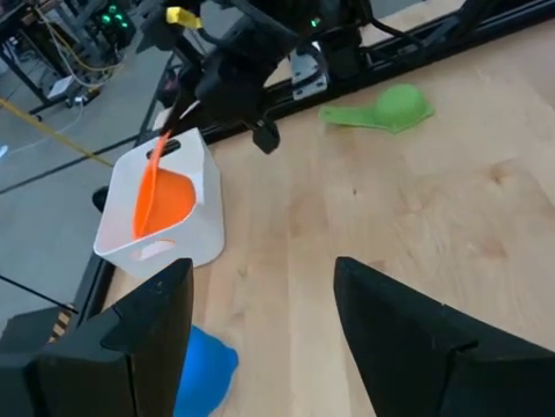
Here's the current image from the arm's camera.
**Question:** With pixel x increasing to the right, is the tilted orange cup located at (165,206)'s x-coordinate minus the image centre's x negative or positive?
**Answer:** negative

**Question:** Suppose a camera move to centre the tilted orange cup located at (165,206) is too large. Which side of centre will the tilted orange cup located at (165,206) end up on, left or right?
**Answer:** right

